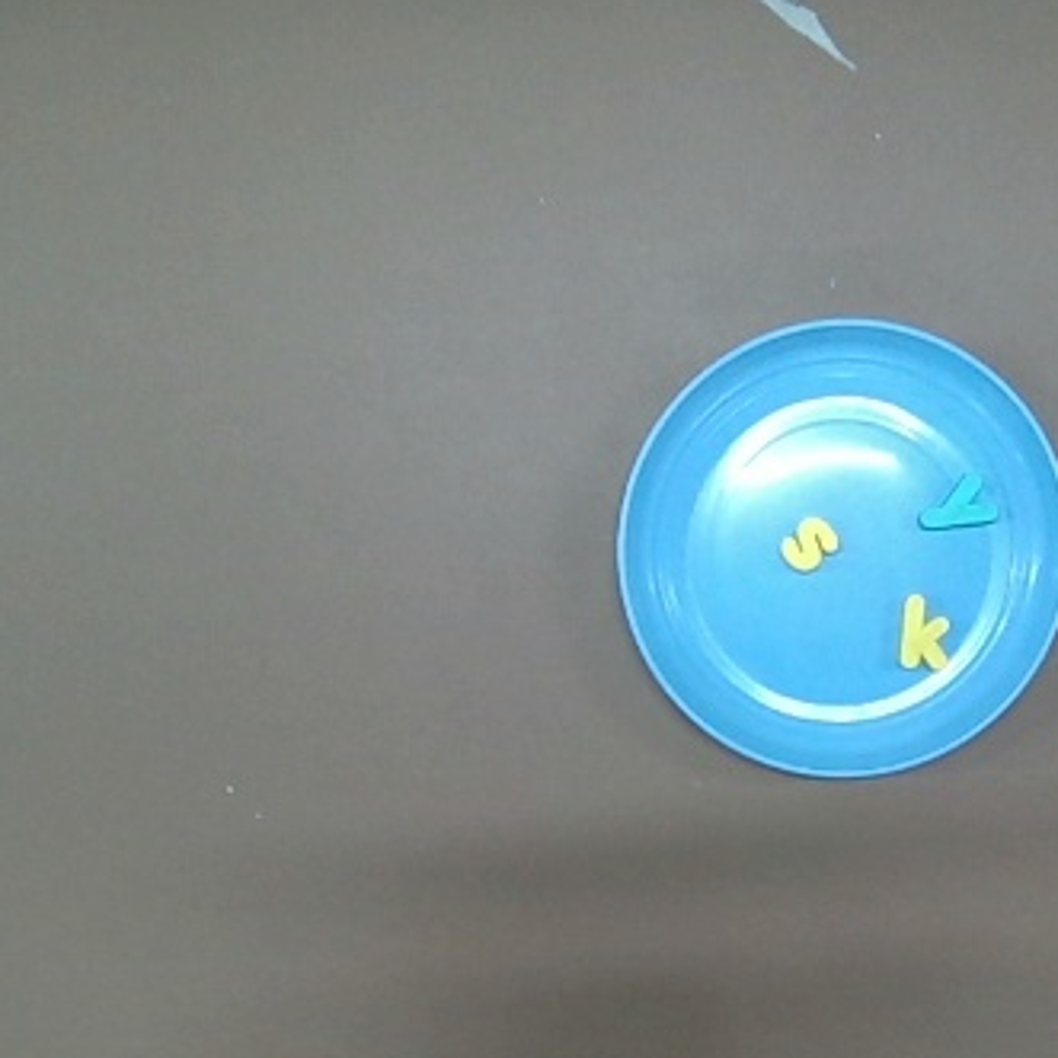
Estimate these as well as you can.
Operator: With the gripper opened to 95 millimetres, will the blue plate seen at (851, 519) fit between the fingers?
[A] Yes
[B] No
Robot: B
